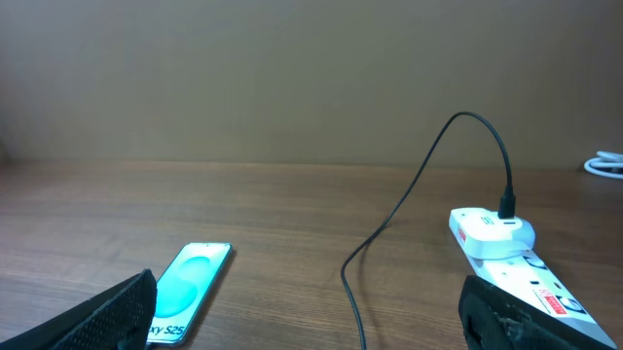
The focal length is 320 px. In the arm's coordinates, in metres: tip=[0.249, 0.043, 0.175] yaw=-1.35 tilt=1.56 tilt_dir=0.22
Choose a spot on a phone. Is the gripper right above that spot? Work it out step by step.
Phone: at (191, 272)
Spot straight below the gripper: below the image
Offset right in the image ≈ -0.156 m
Offset up in the image ≈ 0.219 m
Image right, in the arm's axes = (cos(yaw), sin(yaw)) = (cos(-1.35), sin(-1.35)) = (0.219, -0.976)
Image up, in the arm's axes = (-sin(yaw), cos(yaw)) = (0.976, 0.219)
Move = offset right × image right + offset up × image up = -0.156 × (0.219, -0.976) + 0.219 × (0.976, 0.219) = (0.180, 0.200) m
Target = tip + move = (0.249, 0.043) + (0.180, 0.200) = (0.429, 0.243) m
Distance to move = √(0.180² + 0.200²) = 0.269 m
Lined up (within 0.02 m)? 0.269 ≥ 0.02, so no
